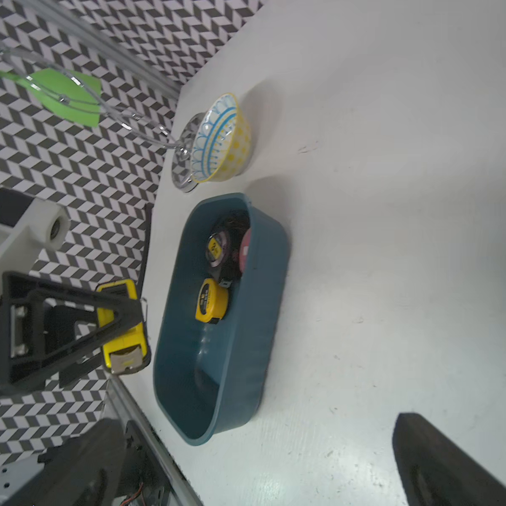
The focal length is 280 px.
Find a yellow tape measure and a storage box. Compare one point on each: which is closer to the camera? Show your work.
Yellow tape measure: at (211, 302), depth ≈ 34.7 cm
Storage box: at (270, 306), depth ≈ 28.0 cm
Comparison: 28.0 < 34.7
Answer: storage box
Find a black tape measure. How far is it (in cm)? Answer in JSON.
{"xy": [215, 249], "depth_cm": 34.7}
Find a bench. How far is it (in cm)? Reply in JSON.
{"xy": [384, 220], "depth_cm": 22.6}
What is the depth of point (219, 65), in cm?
55.2
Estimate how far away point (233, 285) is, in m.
0.35
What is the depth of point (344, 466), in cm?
21.2
